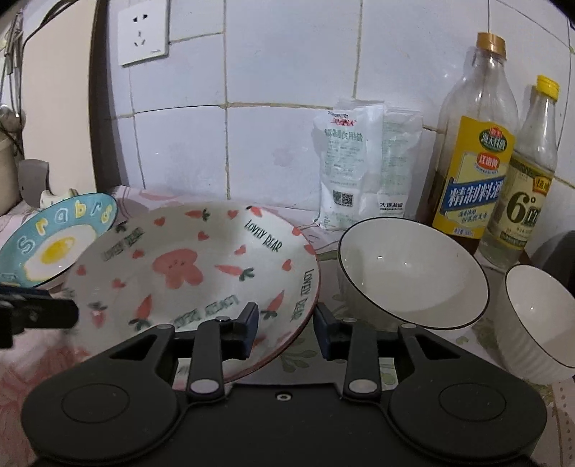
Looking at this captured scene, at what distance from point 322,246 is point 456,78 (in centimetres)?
25.0

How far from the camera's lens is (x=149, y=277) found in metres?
0.196

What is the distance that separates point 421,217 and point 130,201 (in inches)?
15.63

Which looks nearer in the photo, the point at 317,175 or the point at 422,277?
the point at 422,277

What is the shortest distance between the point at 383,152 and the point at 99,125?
0.389 meters

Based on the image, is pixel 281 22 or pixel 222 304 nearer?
pixel 222 304

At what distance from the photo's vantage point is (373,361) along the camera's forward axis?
68mm

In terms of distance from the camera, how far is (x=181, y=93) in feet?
0.926

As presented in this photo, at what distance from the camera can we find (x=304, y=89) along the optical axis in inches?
10.19

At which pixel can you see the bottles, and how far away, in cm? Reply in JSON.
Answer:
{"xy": [471, 158], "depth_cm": 20.2}

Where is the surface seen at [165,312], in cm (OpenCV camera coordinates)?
(-8.6, 4.6, 17.7)

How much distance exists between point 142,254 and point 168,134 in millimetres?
203

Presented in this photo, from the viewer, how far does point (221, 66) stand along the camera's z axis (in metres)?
0.256

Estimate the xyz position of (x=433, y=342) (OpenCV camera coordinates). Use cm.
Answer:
(5.0, 3.1, 7.5)

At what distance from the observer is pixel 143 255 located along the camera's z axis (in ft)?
0.679

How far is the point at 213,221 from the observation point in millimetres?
236

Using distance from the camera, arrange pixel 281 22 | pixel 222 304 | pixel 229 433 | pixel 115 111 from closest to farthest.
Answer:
pixel 229 433 < pixel 222 304 < pixel 281 22 < pixel 115 111

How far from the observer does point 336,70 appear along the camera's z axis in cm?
23.8
